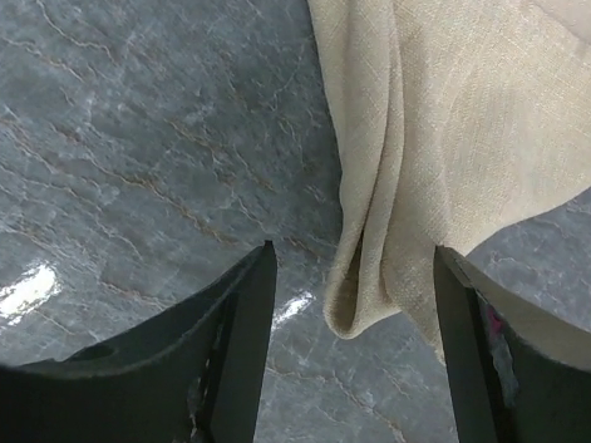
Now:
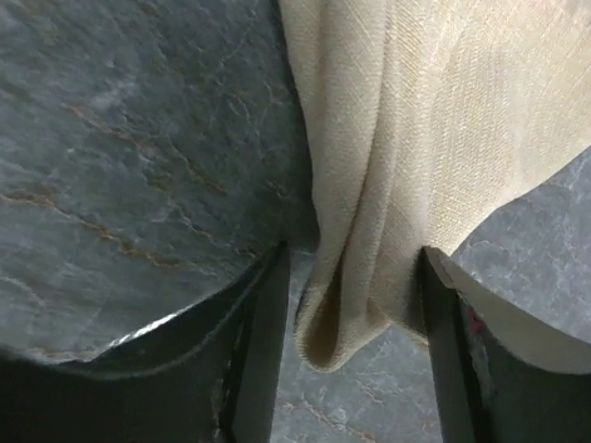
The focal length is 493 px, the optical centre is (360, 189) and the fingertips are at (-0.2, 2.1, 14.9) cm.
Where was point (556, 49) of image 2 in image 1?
[568, 88]
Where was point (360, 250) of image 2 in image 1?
[371, 234]
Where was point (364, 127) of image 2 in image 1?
[374, 141]
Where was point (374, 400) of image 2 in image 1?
[400, 392]
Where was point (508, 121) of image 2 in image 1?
[516, 146]
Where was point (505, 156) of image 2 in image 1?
[511, 175]
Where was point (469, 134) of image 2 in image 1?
[478, 156]
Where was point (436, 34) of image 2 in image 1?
[444, 75]
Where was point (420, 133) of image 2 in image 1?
[432, 152]
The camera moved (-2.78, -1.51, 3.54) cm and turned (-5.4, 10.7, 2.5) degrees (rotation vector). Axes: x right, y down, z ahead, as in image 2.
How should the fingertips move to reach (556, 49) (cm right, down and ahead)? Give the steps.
In image 1: (568, 88)
Lens distortion: small
Without the rotation = (568, 88) rotated by (5.4, -10.7, -2.5) degrees = (465, 39)
Shift in x = 465 − 556 = -91 px
Pixels from centre = 465 − 360 = 105 px
Depth = (focal length × move right − pixels from centre × move ahead) ÷ shift = (493 × (-2.78) − 105 × 3.54) ÷ (-91) = (-1370.54 − 371.7) ÷ (-91) = -1742.24 ÷ (-91) = 19.1 cm
Right of the camera = (x − centre x) × depth ÷ focal length = (556 − 360) × 19.1 ÷ 493 = 7.6 cm
Down from the camera = (y − centre y) × depth ÷ focal length = (49 − 189) × 19.1 ÷ 493 = -5.4 cm
From the fingertips = (right, down, depth) − fingertips = (7.6, -5.4, 19.1) − (-0.2, 2.1, 14.9) = (7.8, -7.5, 4.2) cm
Would the fingertips close on that exact spot? no
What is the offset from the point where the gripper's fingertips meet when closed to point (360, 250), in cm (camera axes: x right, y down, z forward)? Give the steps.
In image 1: (371, 234)
Lens distortion: small
Without the rotation = (371, 234) rotated by (5.4, -10.7, -2.5) degrees = (279, 189)
Shift in x = 279 − 360 = -81 px
Pixels from centre = 279 − 360 = -81 px
Depth = (focal length × move right − pixels from centre × move ahead) ÷ shift = (493 × (-2.78) − (-81) × 3.54) ÷ (-81) = (-1370.54 − (-286.74)) ÷ (-81) = -1083.8 ÷ (-81) = 13.4 cm
Right of the camera = (x − centre x) × depth ÷ focal length = (360 − 360) × 13.4 ÷ 493 = 0.0 cm
Down from the camera = (y − centre y) × depth ÷ focal length = (250 − 189) × 13.4 ÷ 493 = 1.7 cm
From the fingertips = (right, down, depth) − fingertips = (0.0, 1.7, 13.4) − (-0.2, 2.1, 14.9) = (0.2, -0.4, -1.5) cm
Would the fingertips close on that exact spot? maybe
